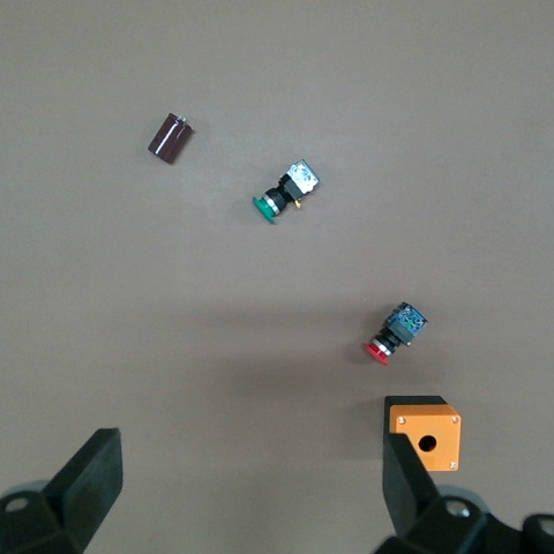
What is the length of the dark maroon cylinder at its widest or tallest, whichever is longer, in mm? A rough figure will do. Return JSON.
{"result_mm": 53}
